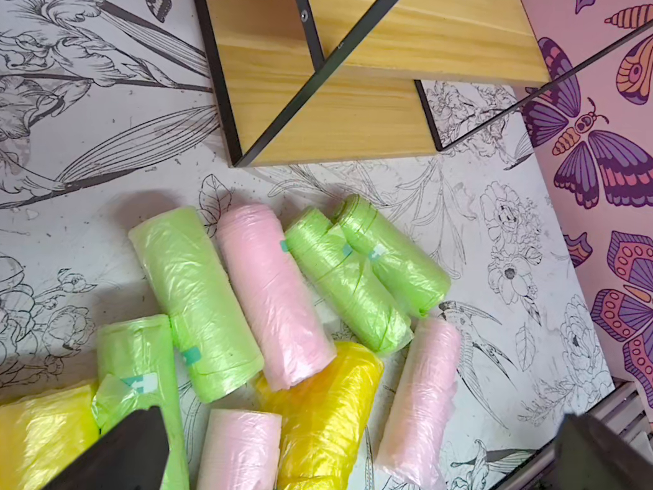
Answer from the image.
[request] Tell the distance of the fingers tips to the pink roll at (261, 267). In centimetres, please. Just the number.
[reply] 25.8
[request] Tell the distance of the fingers tips to the lime green roll at (406, 270). In centimetres, please. Just the number.
[reply] 33.0
